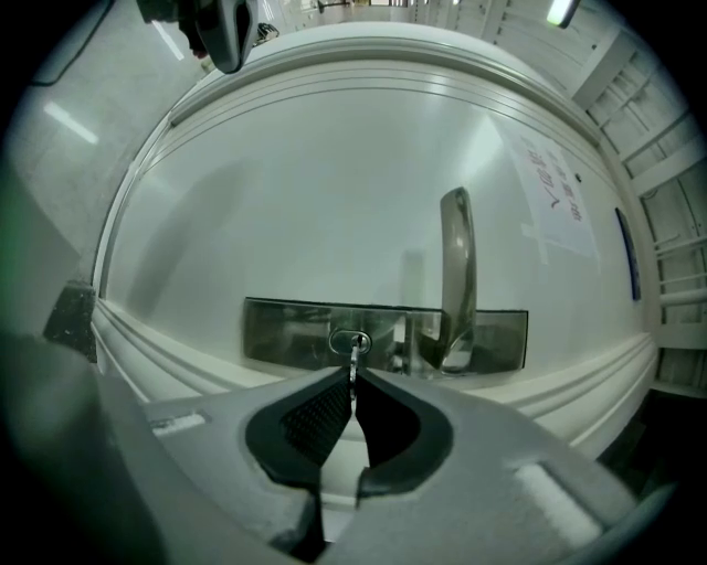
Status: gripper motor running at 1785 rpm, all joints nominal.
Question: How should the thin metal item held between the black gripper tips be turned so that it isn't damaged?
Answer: Gently, keeping it straight in the lock

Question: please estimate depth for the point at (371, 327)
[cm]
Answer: The depth is 15.2 centimeters.

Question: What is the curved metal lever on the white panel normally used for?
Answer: Opening the door

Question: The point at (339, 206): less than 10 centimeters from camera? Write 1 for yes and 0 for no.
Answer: 0

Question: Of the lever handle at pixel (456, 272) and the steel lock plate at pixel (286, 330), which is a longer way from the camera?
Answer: The steel lock plate.

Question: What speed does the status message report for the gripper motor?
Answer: The gripper motor is reported to be running at 1785 rpm.

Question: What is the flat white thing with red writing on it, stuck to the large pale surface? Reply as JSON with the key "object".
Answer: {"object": "paper sign"}

